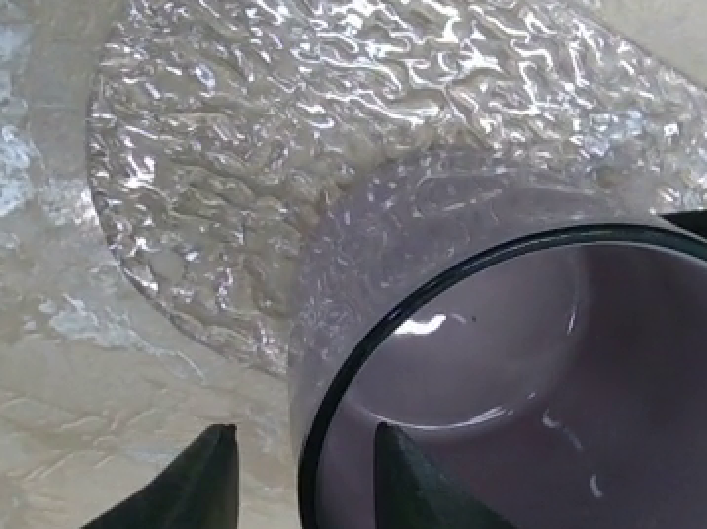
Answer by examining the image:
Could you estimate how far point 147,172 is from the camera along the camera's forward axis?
194 mm

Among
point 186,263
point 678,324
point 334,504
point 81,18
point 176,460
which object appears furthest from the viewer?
point 186,263

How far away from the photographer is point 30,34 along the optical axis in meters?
0.181

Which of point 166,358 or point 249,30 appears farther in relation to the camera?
point 166,358

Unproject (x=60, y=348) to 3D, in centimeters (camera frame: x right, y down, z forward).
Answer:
(-7.9, 2.3, 20.5)

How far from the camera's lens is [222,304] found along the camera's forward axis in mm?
207

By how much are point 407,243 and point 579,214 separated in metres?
0.030

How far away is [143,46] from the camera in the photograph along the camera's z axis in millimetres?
185

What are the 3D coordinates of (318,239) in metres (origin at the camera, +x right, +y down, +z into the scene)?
(-0.009, -0.006, 0.201)

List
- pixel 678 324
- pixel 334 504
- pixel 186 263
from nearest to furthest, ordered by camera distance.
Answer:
pixel 334 504, pixel 678 324, pixel 186 263

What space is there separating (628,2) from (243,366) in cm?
13.5

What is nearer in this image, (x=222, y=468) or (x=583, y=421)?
(x=222, y=468)

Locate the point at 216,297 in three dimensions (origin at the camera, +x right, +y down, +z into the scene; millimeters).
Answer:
(-37, 9, 206)

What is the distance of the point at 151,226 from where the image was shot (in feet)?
0.650

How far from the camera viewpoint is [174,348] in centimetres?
21.0

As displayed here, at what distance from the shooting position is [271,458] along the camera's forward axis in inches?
8.85

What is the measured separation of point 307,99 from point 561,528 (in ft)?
0.387

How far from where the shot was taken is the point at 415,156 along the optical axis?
203 mm

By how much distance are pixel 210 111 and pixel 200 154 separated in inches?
0.43

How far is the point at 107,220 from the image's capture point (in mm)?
196

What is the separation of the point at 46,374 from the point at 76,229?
0.042 m

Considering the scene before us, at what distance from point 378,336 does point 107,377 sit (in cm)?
11.8

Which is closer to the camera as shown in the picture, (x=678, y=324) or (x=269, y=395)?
(x=678, y=324)
